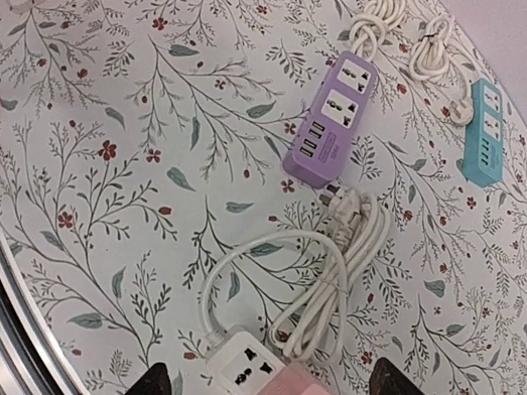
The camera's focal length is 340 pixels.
With x increasing toward the image's left edge, which of the blue block @ (x=482, y=167) or the white plug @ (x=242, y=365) has the smaller x?
The blue block
In a swap of the white plug and the blue block @ (x=482, y=167), is the blue block @ (x=482, y=167)'s trip across the image toward the right or left?
Left
Suppose you tipped the photo onto its side so its top edge faced right. Which of the pink adapter cube @ (x=294, y=390) or the purple power strip would sit nearer the right edge?
The purple power strip
Reading the camera's view from left to right, is the gripper reached before the purple power strip?
Yes
In a depth map where nearer surfaces are rendered brighter, which of the blue block @ (x=482, y=167) or the pink adapter cube @ (x=294, y=390) would appear brighter?
The pink adapter cube
